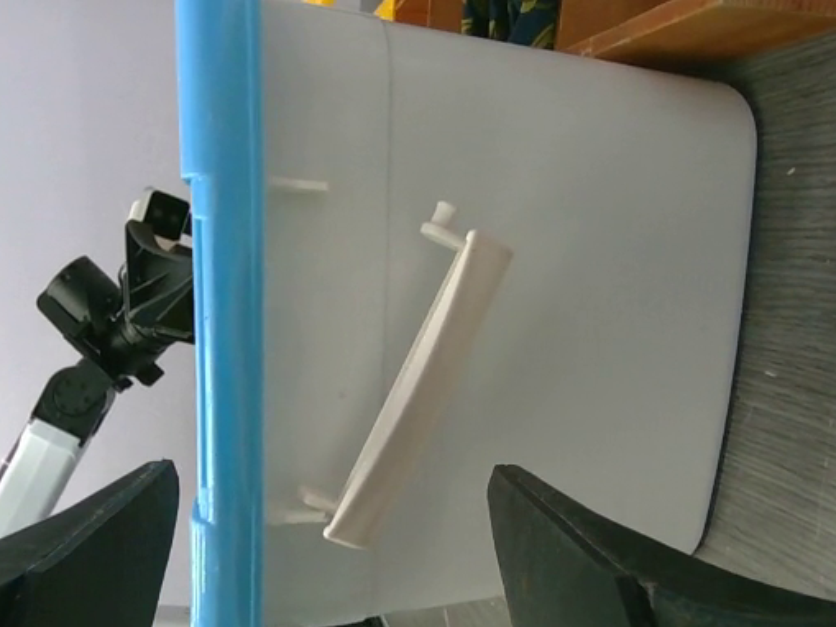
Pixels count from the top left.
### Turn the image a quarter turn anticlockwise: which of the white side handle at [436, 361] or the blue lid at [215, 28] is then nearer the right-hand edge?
the white side handle

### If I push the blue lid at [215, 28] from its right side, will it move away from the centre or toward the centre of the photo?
away from the centre

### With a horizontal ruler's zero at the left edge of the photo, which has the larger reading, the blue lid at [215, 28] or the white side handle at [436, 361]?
the white side handle

